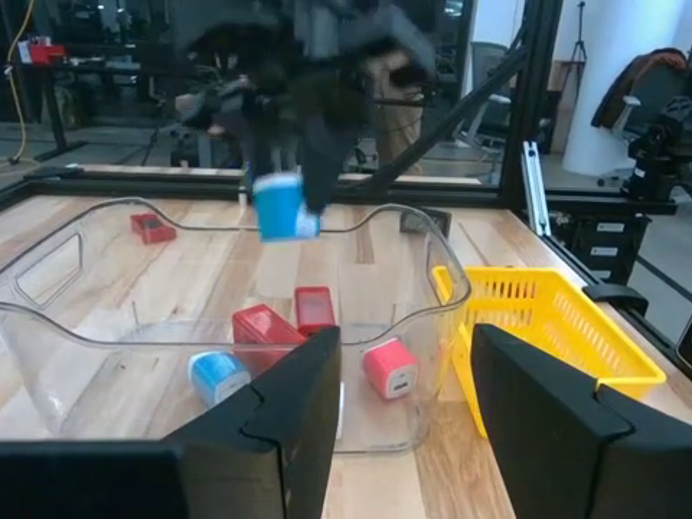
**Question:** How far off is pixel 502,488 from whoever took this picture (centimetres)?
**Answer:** ~26.6 cm

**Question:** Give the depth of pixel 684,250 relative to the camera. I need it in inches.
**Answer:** ~121.4 in

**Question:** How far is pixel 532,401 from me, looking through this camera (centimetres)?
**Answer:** ~7.4 cm

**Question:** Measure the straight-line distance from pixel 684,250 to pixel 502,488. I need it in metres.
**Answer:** ~3.607 m

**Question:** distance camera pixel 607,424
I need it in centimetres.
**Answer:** ~5.9 cm

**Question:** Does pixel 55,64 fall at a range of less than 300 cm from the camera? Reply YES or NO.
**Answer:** NO

